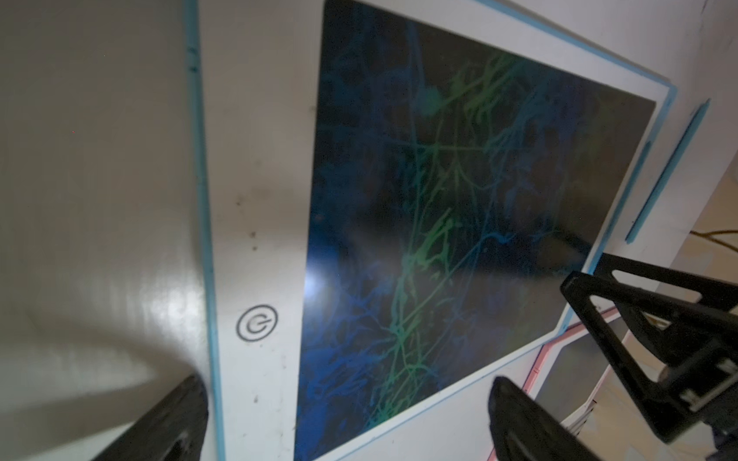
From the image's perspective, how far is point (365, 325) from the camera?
128mm

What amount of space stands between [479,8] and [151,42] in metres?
0.096

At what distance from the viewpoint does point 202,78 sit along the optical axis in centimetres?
6.4

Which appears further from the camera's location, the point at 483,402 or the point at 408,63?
the point at 483,402

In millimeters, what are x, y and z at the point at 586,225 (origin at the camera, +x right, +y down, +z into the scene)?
(155, -3, 223)

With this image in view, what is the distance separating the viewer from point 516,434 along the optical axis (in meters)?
0.083

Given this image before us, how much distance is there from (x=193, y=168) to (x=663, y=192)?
1.295 ft

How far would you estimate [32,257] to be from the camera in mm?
58

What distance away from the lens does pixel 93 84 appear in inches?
2.13

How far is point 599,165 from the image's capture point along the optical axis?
0.194 meters

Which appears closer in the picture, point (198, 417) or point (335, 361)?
point (198, 417)

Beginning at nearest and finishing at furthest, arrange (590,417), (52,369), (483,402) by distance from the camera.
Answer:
(52,369) → (483,402) → (590,417)

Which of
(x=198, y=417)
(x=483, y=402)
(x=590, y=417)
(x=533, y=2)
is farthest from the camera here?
(x=590, y=417)

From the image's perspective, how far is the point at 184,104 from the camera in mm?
64

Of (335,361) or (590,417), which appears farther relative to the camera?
(590,417)

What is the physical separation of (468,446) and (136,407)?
275 mm

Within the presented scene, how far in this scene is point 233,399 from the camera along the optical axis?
102mm

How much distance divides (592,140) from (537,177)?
0.049 metres

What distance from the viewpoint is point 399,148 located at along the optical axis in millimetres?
101

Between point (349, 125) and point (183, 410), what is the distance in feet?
0.298

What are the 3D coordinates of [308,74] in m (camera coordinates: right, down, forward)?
(-0.016, -0.039, 0.076)

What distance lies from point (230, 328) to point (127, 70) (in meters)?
0.070

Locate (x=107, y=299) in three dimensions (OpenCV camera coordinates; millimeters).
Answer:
(-66, 16, 69)
